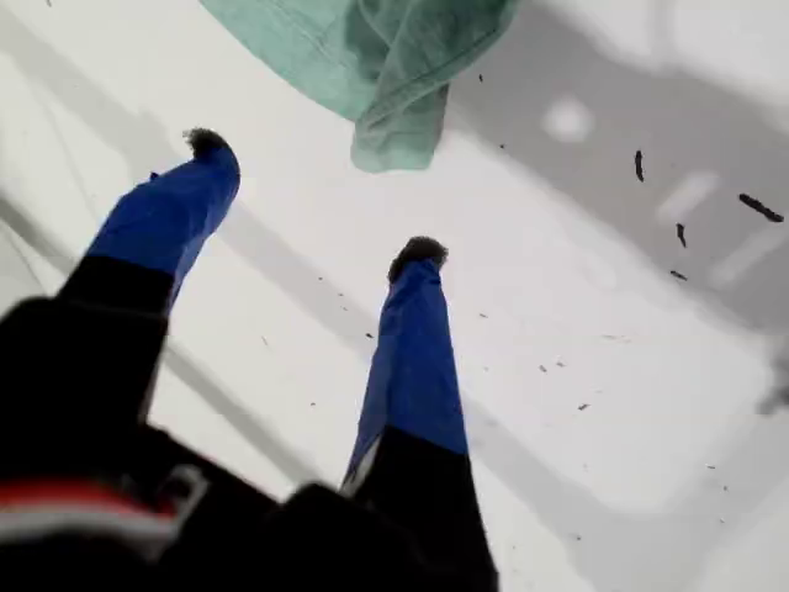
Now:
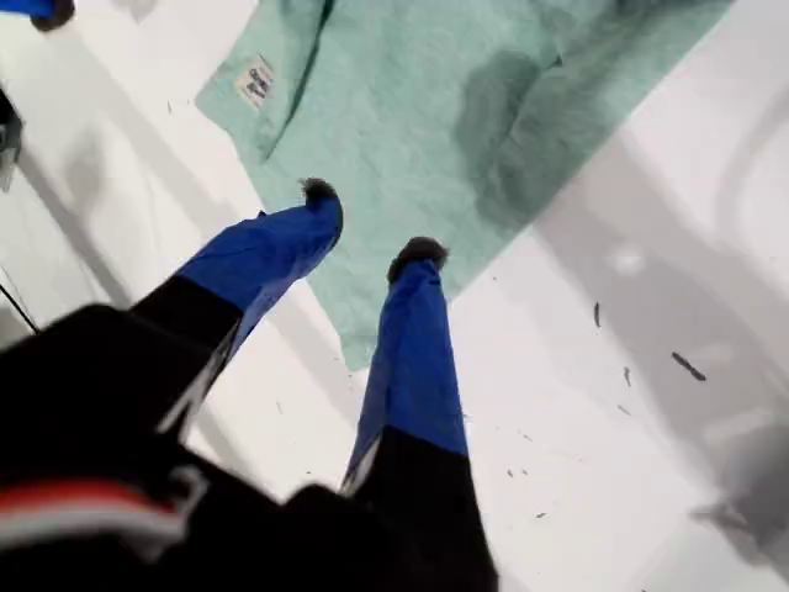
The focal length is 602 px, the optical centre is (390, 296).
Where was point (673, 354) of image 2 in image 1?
[740, 196]
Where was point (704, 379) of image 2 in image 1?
[779, 220]
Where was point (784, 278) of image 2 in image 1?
out of view
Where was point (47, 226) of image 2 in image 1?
out of view
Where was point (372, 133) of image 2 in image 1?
out of view
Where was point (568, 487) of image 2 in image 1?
[614, 373]
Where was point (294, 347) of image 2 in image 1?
[265, 271]
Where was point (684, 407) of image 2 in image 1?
[755, 256]
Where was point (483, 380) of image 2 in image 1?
[496, 269]
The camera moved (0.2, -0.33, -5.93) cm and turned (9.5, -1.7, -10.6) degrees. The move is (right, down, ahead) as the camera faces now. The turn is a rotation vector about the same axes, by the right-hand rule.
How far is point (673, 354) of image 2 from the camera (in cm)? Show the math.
Match in image 1: (740, 196)
Lens distortion: small
With the camera's turn undone = (740, 196) rotated by (-9.5, 1.7, 10.6) degrees = (766, 364)
Disparity in x = 766 - 673 = 93 px
Pixels from centre = 766 - 390 = 376 px
Depth = (focal length × move right - pixels from centre × move ahead) / disparity = (602 × 0.2 - 376 × (-5.93)) / 93 = (120.4 - (-2229.68)) / 93 = 2350.08 / 93 = 25.3 cm
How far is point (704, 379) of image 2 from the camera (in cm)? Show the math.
Match in image 1: (779, 220)
Lens distortion: small
With the camera's turn undone = (779, 220) rotated by (-9.5, 1.7, 10.6) degrees = (804, 395)
Disparity in x = 804 - 704 = 100 px
Pixels from centre = 804 - 390 = 414 px
Depth = (focal length × move right - pixels from centre × move ahead) / disparity = (602 × 0.2 - 414 × (-5.93)) / 100 = (120.4 - (-2455.02)) / 100 = 2575.42 / 100 = 25.8 cm
